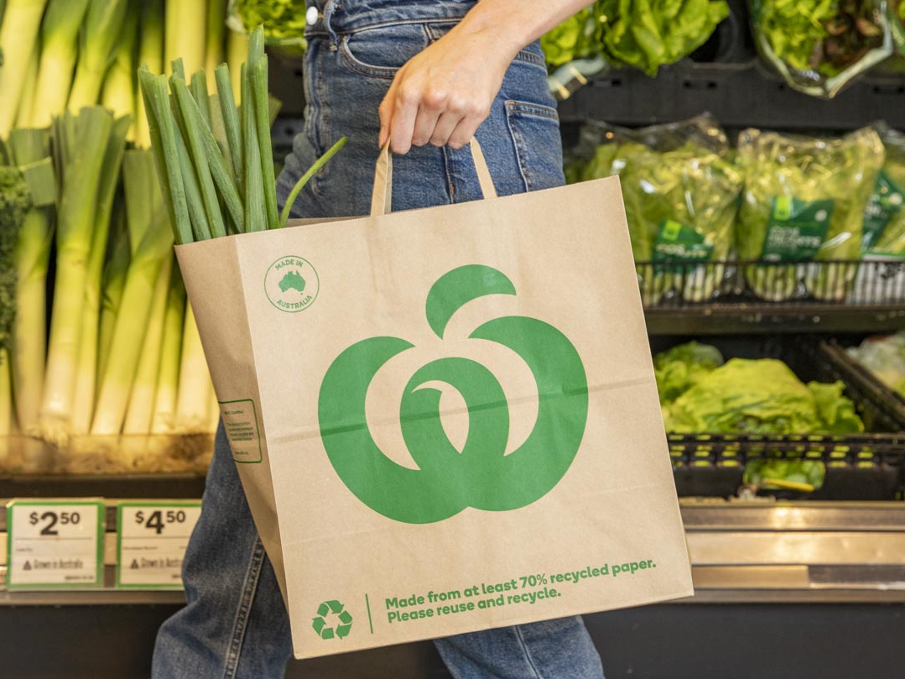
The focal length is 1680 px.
Before I do anything, I need to know how wide the price tag at x=54, y=543 is. (Unit: m) Round it.
0.1
distance from camera to the black plastic crate at x=839, y=455, in m? Round it.
1.7
Work out how far the brown paper shopping bag at x=445, y=415 is from the camera's viewpoint. (Unit: m) Round it.
1.2
teleop here, will the leek at x=75, y=254 fit between the pads at 0.085 meters open? Answer yes or no.
Yes
Camera distance of the price tag at x=54, y=543, in m? Round it.
1.6
